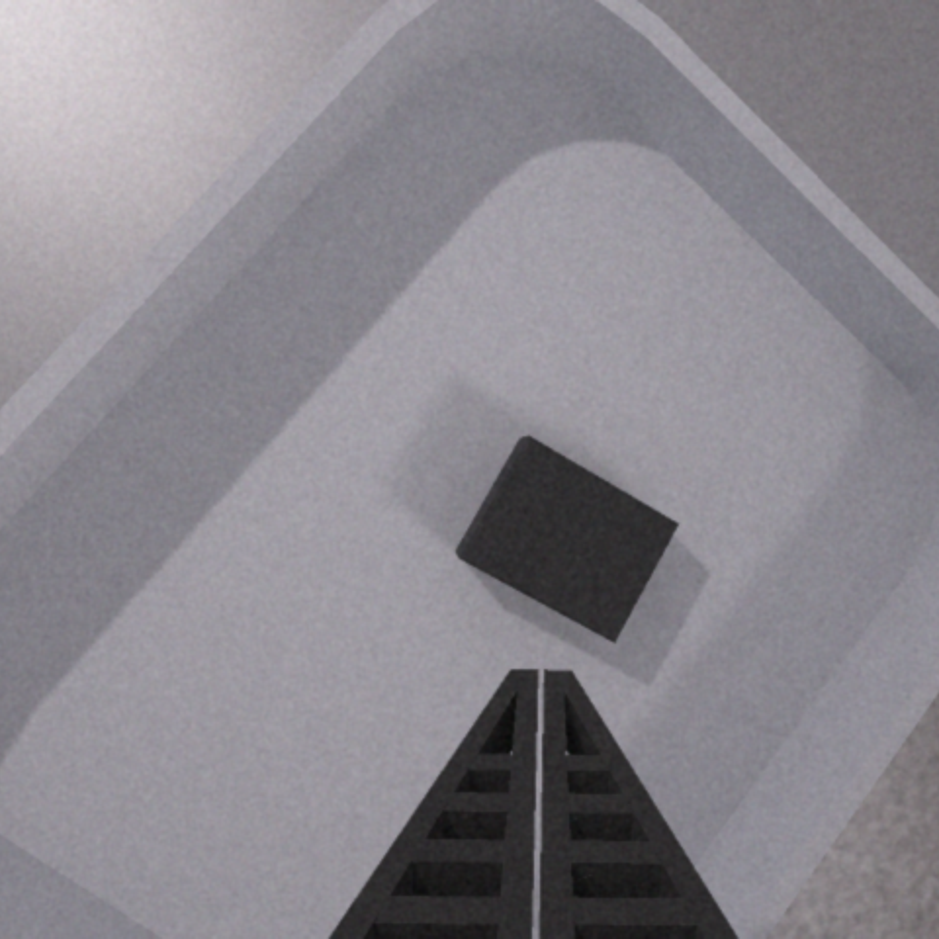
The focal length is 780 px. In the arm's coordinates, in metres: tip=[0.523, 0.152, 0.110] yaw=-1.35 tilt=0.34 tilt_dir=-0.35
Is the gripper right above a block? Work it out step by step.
Block: pixel (566, 538)
Spot straight below the gripper: (472, 579)
Error right in the image ≈ 0.026 m
Error up in the image ≈ 0.015 m
Image right, in the arm's axes = (cos(yaw), sin(yaw)) = (cos(-1.35), sin(-1.35)) = (0.219, -0.976)
Image up, in the arm's axes = (-sin(yaw), cos(yaw)) = (0.976, 0.219)
Move = error right · image right + error up · image up = 0.026 · (0.219, -0.976) + 0.015 · (0.976, 0.219) = (0.020, -0.022) m
Target = tip + move = (0.523, 0.152) + (0.020, -0.022) = (0.543, 0.130) m
Distance to move = √(0.020² + (-0.022)²) = 0.030 m
Lined up (within 0.02 m)? 0.030 ≥ 0.02, so no
